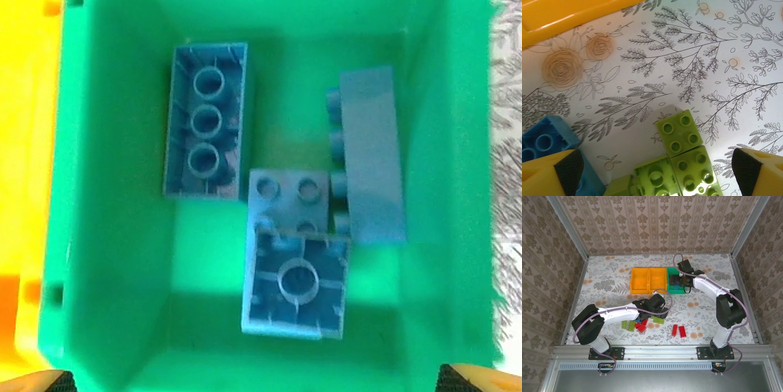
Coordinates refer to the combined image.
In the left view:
(1) Horizontal and vertical move so the jaws point at the green bin at [103, 121]?
A: 4.8 centimeters to the left, 4.2 centimeters down B: 4.8 centimeters to the left, 4.2 centimeters up C: 4.8 centimeters to the right, 4.2 centimeters up D: 4.8 centimeters to the right, 4.2 centimeters down
Solution: B
(2) How far away does the green bin at [103, 121] sit from the point where this was shot?
A: 29.6 centimeters B: 14.0 centimeters
Solution: B
